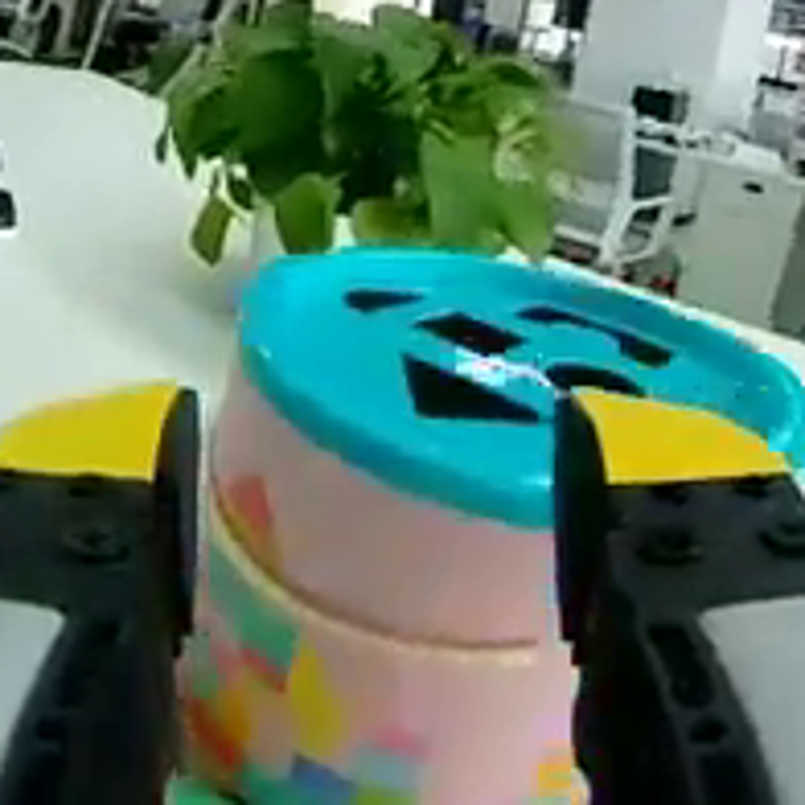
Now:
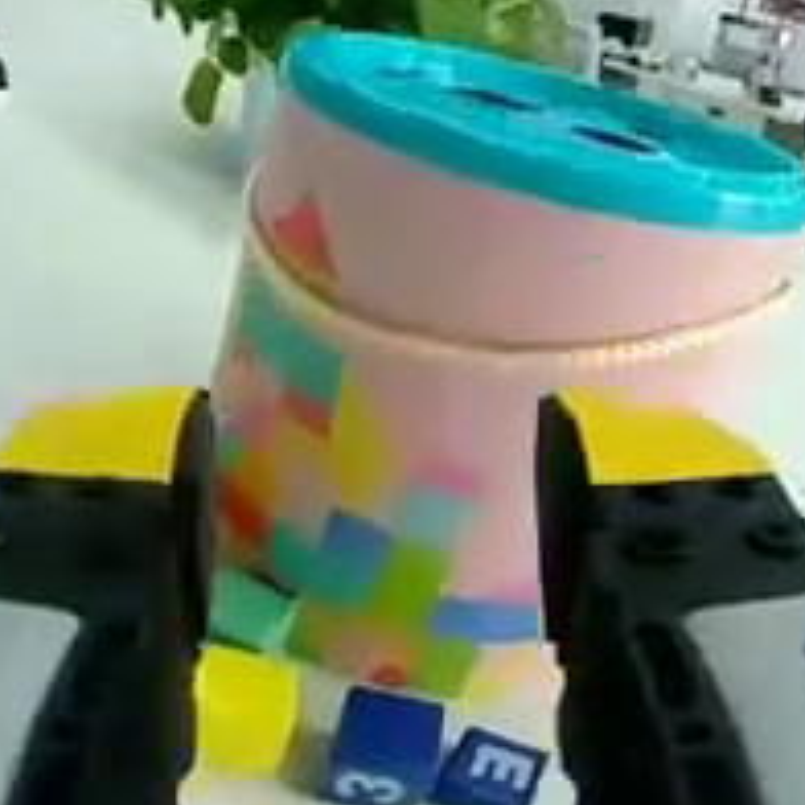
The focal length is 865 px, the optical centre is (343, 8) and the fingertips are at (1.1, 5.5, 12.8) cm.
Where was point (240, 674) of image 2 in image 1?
out of view
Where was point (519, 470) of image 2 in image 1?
[473, 733]
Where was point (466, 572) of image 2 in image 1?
out of view
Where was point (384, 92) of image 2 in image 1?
[330, 377]
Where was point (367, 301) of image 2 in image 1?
[317, 591]
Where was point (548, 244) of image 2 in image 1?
[503, 559]
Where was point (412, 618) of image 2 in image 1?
out of view
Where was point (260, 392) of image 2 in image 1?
[222, 639]
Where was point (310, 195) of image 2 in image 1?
[258, 476]
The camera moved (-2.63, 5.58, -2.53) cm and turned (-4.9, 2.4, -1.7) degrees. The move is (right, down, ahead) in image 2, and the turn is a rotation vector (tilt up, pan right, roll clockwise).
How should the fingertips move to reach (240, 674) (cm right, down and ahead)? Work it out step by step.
Match in image 1: out of view, so can't triangulate
Estimated depth ≈ 19.4 cm
Right of the camera ≈ -3.0 cm
Down from the camera ≈ 19.3 cm
Offset = (right, down, depth) - fingertips = (-3.0, 19.3, 19.4) - (1.1, 5.5, 12.8) = (-4.1, 13.8, 6.6) cm
Would closing now pinch that exact spot? no
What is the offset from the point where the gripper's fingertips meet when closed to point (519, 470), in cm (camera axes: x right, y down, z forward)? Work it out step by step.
Match in image 1: (473, 733)
Lens distortion: too large to triangulate
Estimated depth ≈ 21.3 cm
Right of the camera ≈ 4.9 cm
Down from the camera ≈ 12.9 cm
Offset = (right, down, depth) - fingertips = (4.9, 12.9, 21.3) - (1.1, 5.5, 12.8) = (3.8, 7.4, 8.5) cm
Would closing now pinch that exact spot? no
